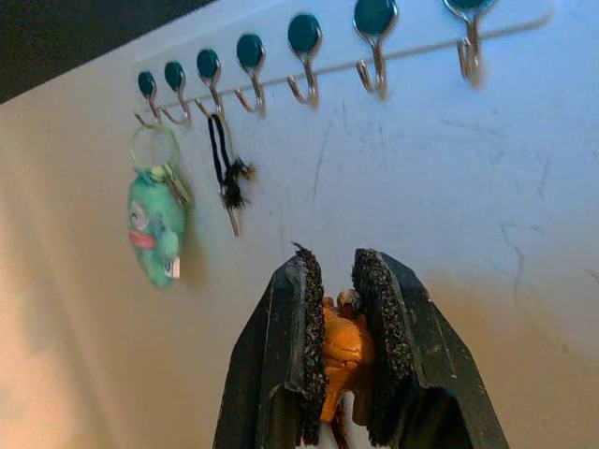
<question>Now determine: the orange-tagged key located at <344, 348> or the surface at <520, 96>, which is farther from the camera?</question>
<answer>the surface at <520, 96></answer>
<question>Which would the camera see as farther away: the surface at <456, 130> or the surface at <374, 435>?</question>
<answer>the surface at <456, 130></answer>
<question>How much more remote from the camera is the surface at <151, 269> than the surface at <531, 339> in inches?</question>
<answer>6.7 inches</answer>
